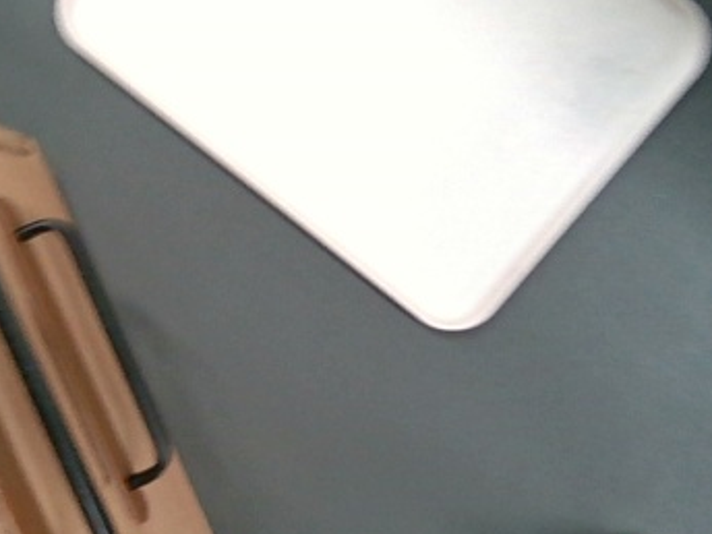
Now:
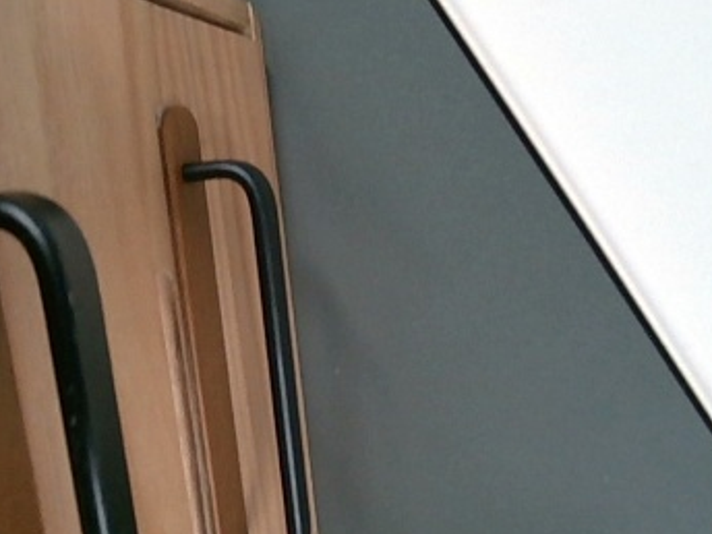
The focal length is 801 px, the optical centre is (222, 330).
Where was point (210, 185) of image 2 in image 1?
[36, 239]
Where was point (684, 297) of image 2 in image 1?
[359, 237]
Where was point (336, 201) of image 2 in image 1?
[126, 249]
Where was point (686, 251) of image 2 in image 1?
[348, 209]
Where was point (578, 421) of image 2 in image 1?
[330, 340]
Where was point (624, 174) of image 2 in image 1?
[295, 175]
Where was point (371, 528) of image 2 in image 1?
[228, 471]
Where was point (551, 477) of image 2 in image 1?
[329, 384]
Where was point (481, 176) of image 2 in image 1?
[212, 203]
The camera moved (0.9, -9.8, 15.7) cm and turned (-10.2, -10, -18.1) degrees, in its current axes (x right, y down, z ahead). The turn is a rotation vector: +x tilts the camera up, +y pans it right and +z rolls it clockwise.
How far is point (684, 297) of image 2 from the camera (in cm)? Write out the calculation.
Match in image 1: (359, 237)
Lens distortion: small
With the camera's turn undone = (359, 237) rotated by (10.2, 10, 18.1) degrees = (562, 157)
Shift in y = 157 − 297 = -140 px
Pixels from centre = 157 − 330 = -173 px
Depth = (focal length × move down − pixels from centre × move ahead) ÷ shift = (801 × (-9.8) − (-173) × 15.7) ÷ (-140) = (-7849.8 − (-2716.1)) ÷ (-140) = -5133.7 ÷ (-140) = 36.7 cm
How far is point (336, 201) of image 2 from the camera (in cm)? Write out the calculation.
Match in image 1: (126, 249)
Lens distortion: small
With the camera's turn undone = (126, 249) rotated by (10.2, 10, 18.1) degrees = (317, 98)
Shift in y = 98 − 201 = -103 px
Pixels from centre = 98 − 330 = -232 px
Depth = (focal length × move down − pixels from centre × move ahead) ÷ shift = (801 × (-9.8) − (-232) × 15.7) ÷ (-103) = (-7849.8 − (-3642.4)) ÷ (-103) = -4207.4 ÷ (-103) = 40.8 cm
